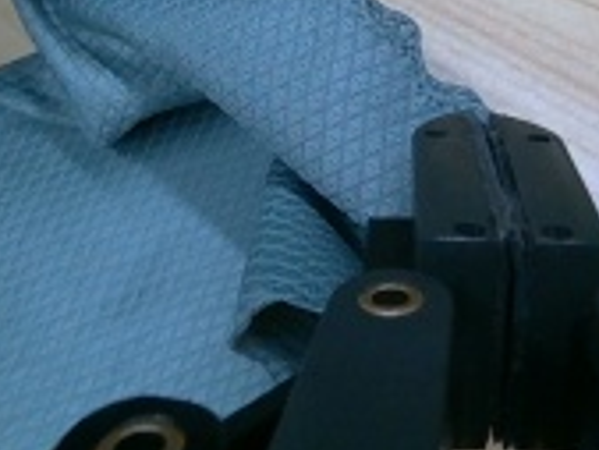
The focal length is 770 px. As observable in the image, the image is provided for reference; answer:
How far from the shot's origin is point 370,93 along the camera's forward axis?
10.4cm

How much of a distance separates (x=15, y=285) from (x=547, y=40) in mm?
111

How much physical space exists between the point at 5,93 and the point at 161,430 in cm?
12.8

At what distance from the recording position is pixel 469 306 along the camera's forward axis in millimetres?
77

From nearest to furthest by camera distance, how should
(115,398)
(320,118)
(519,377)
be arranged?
(519,377) → (320,118) → (115,398)

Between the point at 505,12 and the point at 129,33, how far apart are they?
0.08 metres

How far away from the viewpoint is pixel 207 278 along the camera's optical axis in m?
0.14

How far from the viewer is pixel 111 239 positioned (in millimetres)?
147

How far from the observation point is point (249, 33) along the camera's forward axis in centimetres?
11.5

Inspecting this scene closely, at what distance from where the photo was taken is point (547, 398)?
78 mm

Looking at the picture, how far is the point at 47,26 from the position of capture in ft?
0.43

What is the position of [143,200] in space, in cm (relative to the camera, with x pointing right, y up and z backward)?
(-2.9, 0.5, -15.1)

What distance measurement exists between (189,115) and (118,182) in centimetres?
1.9

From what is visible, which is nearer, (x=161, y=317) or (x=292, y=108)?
(x=292, y=108)

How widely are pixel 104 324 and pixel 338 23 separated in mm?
64

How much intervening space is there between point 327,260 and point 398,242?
0.085ft

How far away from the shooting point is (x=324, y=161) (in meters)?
0.10

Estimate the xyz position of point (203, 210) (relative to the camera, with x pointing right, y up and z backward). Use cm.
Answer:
(-1.7, 0.3, -14.5)

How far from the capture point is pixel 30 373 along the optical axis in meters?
0.13

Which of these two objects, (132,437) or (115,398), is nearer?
(132,437)

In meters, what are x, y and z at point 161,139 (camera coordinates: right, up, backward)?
(-0.027, 0.017, -0.157)

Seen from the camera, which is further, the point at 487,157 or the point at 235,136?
the point at 235,136

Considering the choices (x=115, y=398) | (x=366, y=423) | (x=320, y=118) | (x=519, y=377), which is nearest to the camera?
(x=366, y=423)
